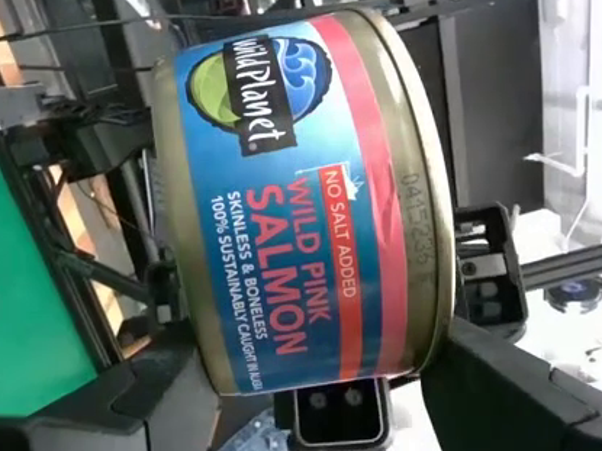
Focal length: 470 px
Distance of the spot at column 562, row 113 from the lens in feet? Return JSON. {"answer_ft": 9.8}
Depth reading at the spot at column 447, row 115 in feet? Return JSON. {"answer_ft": 9.9}
What distance separates the spot at column 479, row 76 from the camera in feet? Return JSON. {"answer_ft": 9.8}
Can you tell how far the spot at column 383, row 434 is from the camera in feet? Return JSON. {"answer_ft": 0.7}
I want the one farther from the camera, the spot at column 335, row 192 or the spot at column 493, row 152. Return JSON. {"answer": "spot at column 493, row 152"}
Compute the depth of the spot at column 338, row 373 in camera coordinates. (in feet) Return JSON. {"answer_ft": 0.3}
